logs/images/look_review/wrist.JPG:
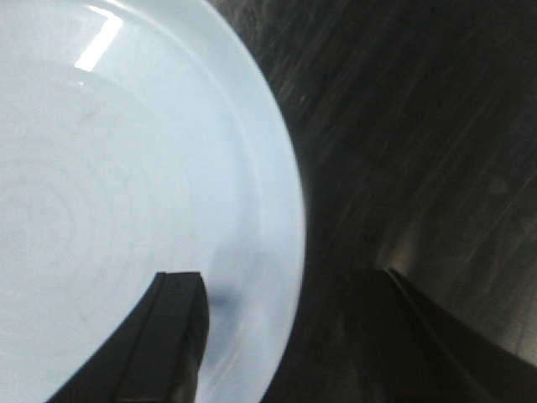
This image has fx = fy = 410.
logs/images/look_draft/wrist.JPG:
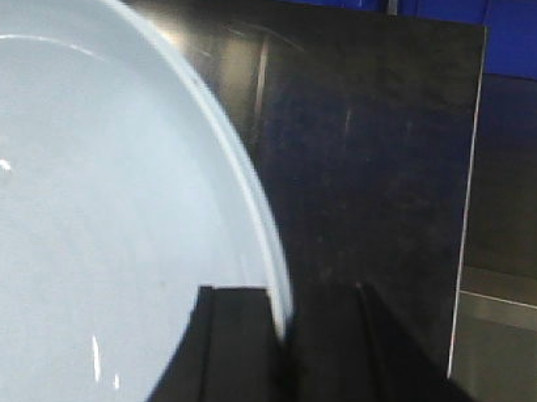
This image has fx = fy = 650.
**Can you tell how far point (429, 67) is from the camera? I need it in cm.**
around 44.8cm

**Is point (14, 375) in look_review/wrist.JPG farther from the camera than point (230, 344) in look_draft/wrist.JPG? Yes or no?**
yes

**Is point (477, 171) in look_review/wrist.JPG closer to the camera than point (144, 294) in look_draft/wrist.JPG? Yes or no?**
yes

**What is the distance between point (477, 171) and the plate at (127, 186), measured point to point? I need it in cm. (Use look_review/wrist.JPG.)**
around 10.8cm

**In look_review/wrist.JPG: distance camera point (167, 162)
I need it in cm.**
around 12.9cm

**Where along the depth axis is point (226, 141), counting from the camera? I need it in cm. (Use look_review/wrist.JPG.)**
around 13.1cm

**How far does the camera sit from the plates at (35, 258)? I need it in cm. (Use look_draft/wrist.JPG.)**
around 16.3cm

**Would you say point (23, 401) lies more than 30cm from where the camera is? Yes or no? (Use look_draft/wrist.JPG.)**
no

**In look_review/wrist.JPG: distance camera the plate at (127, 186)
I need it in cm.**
around 12.7cm

